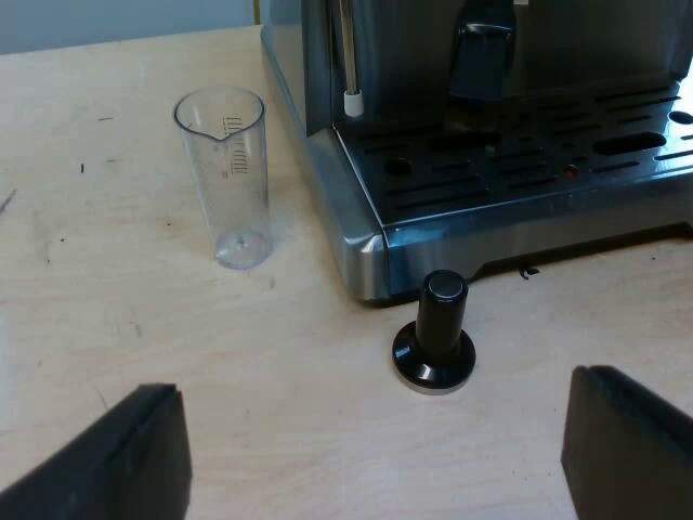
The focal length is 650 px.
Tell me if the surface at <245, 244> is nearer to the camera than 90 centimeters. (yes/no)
yes
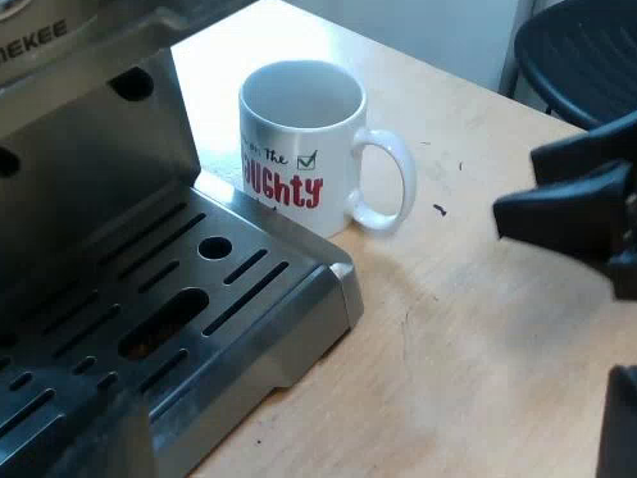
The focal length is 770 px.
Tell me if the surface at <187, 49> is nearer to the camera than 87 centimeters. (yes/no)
yes
